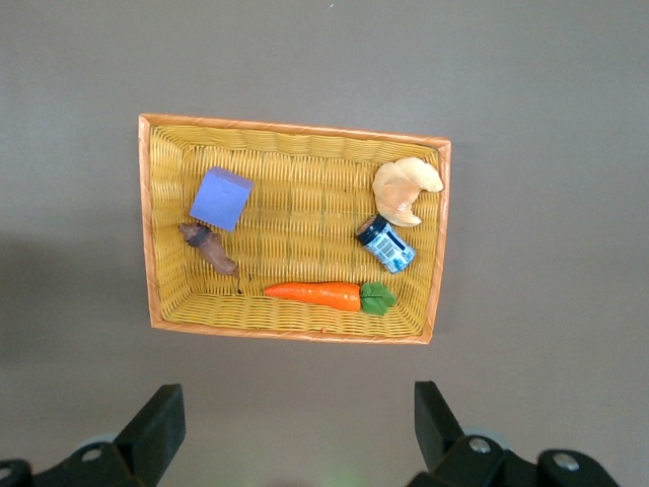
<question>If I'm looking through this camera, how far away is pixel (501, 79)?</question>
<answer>21.6 inches.</answer>
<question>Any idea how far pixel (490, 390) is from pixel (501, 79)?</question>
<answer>19.1 inches.</answer>
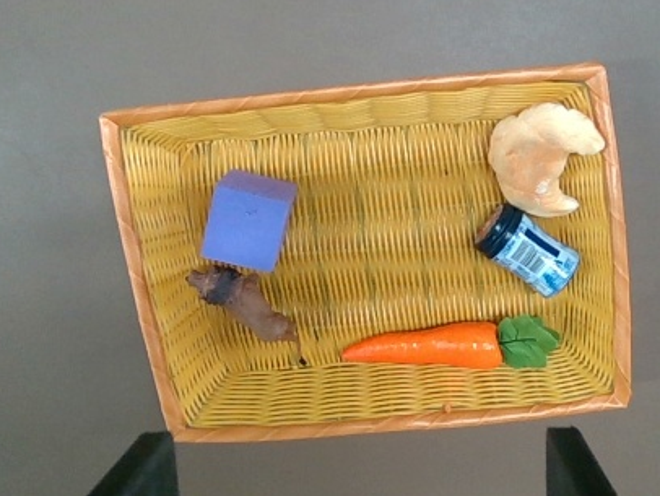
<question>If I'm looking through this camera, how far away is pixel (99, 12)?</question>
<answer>21.9 inches.</answer>
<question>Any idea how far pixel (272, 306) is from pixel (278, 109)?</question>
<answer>7.4 inches.</answer>
